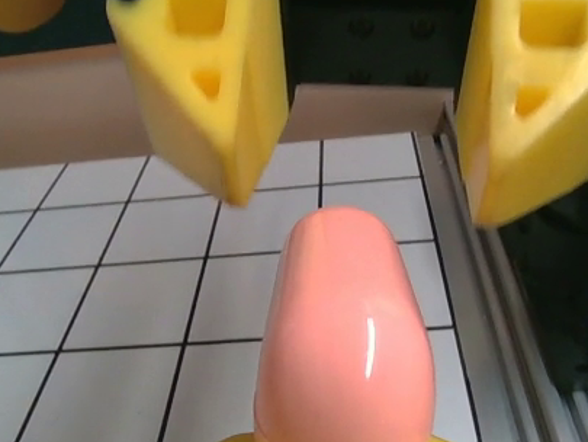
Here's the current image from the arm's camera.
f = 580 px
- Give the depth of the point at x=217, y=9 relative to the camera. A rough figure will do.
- 10 cm
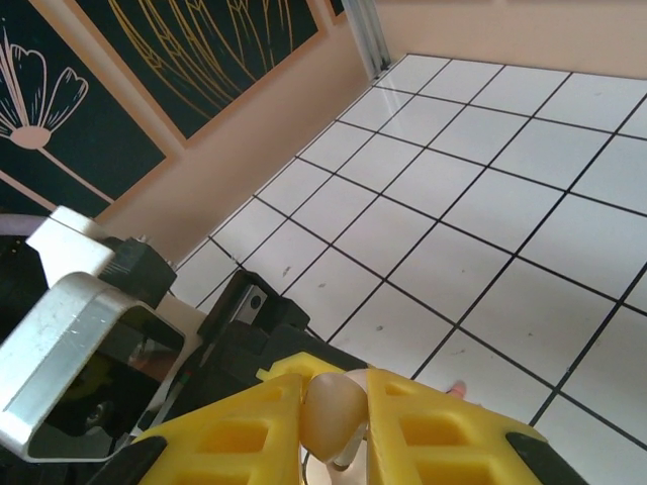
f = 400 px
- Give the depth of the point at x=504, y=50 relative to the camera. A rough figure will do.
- 60 cm
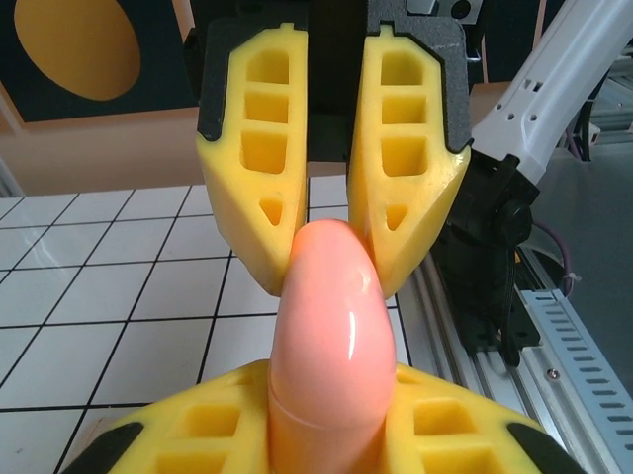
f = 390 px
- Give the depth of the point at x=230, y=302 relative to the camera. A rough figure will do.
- 44 cm
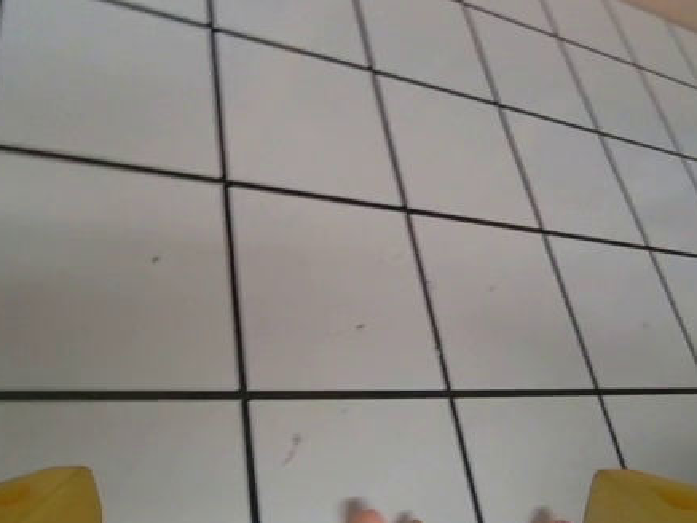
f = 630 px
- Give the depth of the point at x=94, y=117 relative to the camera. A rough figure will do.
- 27 cm
